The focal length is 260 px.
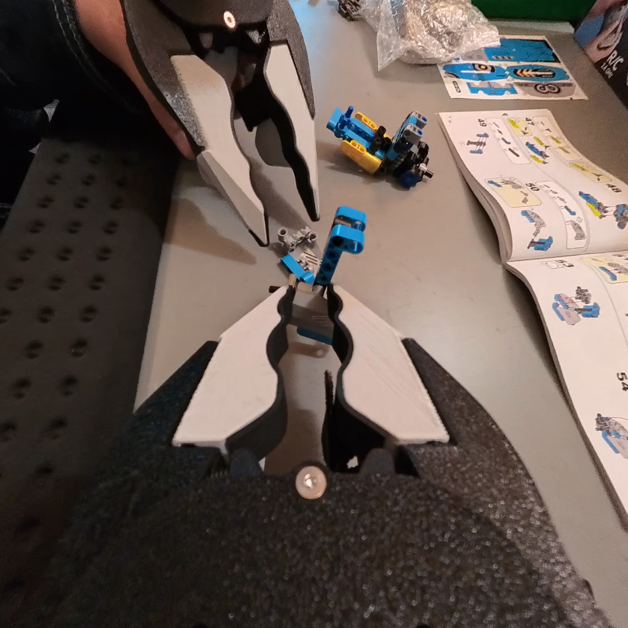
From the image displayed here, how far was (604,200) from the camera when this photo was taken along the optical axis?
221 millimetres

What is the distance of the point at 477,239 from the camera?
22.6 centimetres

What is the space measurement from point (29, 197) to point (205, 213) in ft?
0.382

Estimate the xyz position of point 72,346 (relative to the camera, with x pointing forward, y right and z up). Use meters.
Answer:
(0.154, -0.141, -0.019)

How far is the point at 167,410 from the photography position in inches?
2.74

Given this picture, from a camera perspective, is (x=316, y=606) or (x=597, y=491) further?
(x=597, y=491)

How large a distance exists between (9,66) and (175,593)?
317 millimetres

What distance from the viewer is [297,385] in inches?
6.82

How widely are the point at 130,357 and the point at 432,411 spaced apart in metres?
0.174

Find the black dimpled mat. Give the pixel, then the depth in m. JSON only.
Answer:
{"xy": [67, 271], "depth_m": 0.169}

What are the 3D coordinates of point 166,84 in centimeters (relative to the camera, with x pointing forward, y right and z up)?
(12.9, -7.2, 11.2)

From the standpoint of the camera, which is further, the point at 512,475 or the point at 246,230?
the point at 246,230

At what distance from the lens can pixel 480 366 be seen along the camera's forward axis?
0.608 feet

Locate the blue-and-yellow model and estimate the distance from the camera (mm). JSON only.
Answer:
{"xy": [380, 146], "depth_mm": 233}

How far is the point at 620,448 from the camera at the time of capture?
16.9 centimetres

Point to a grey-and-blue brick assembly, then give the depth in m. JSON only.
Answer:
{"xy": [341, 243], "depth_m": 0.118}

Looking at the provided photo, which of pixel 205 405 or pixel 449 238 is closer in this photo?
pixel 205 405

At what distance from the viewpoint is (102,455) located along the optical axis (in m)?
0.141

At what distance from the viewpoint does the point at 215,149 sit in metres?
0.147

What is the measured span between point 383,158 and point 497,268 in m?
0.136
